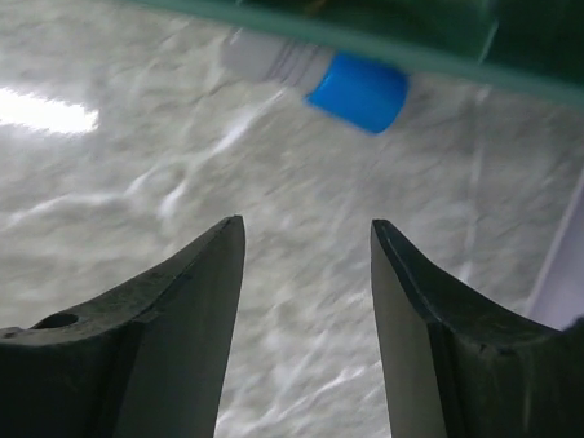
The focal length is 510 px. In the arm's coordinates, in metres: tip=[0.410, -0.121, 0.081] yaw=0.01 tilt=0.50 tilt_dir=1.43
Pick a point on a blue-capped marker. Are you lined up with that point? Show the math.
Blue-capped marker: pixel (339, 83)
Where the gripper would land: (297, 149)
Error right in the image ≈ 0.014 m
Error up in the image ≈ 0.033 m
Image right, in the arm's axes = (cos(yaw), sin(yaw)) = (cos(0.01), sin(0.01)) = (1.000, 0.010)
Image up, in the arm's axes = (-sin(yaw), cos(yaw)) = (-0.010, 1.000)
Move = error right × image right + error up × image up = 0.014 × (1.000, 0.010) + 0.033 × (-0.010, 1.000) = (0.014, 0.033) m
Target = tip + move = (0.410, -0.121) + (0.014, 0.033) = (0.424, -0.088) m
Distance to move = √(0.014² + 0.033²) = 0.036 m
Lined up (within 0.02 m)? 0.036 ≥ 0.02, so no
